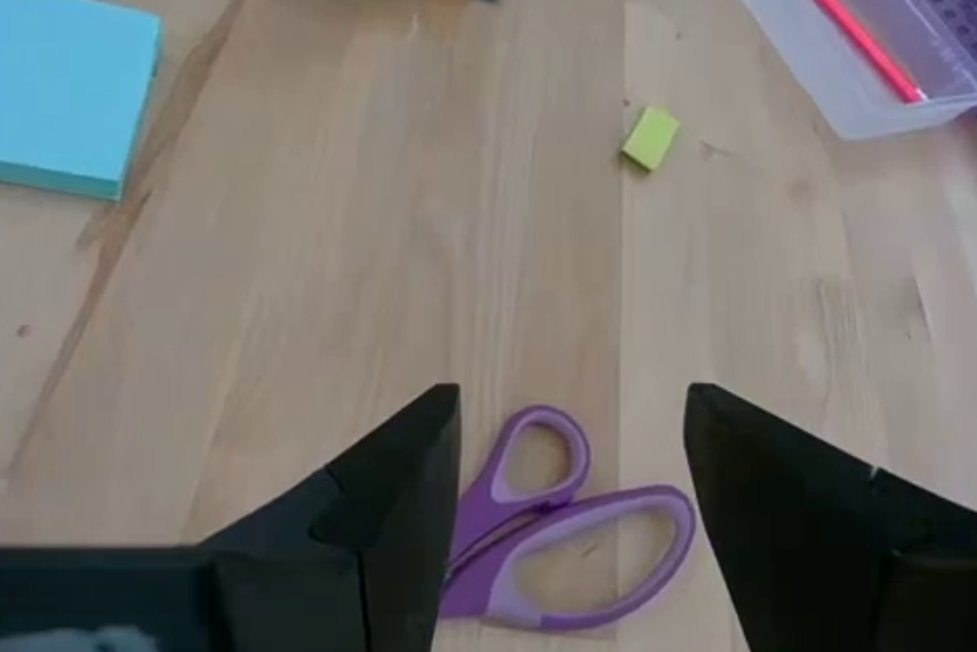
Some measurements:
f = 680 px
Looking at the image, how far left or right of the fingertips is the scissors?
Answer: 0.7 in to the left
Q: in the gripper's own frame, how should the end effector translate to align with the tiny yellow eraser?
Options: 2.4 in to the right and 0.3 in up | 2.4 in to the left and 0.3 in up
Answer: 2.4 in to the right and 0.3 in up
Using the camera on my hand, how far up or down is the scissors from where I point?
Options: 4.2 in down | 4.2 in up
Answer: 4.2 in down
After going 5 in forward, am I still short of the tiny yellow eraser?
Options: Yes | No
Answer: Yes
What is the depth gap between the gripper fingertips and the scissors, along the approach direction only?
Options: 0.7 in | 0.3 in | 2.7 in | 1.3 in
Answer: 2.7 in
